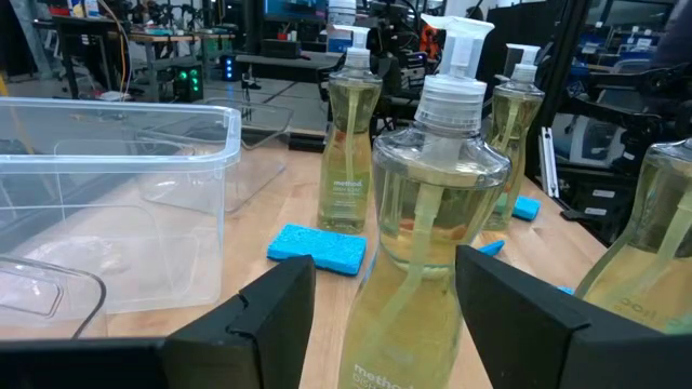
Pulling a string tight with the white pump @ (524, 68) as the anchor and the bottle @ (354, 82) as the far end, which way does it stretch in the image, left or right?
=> Left
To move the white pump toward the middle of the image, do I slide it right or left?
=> Left
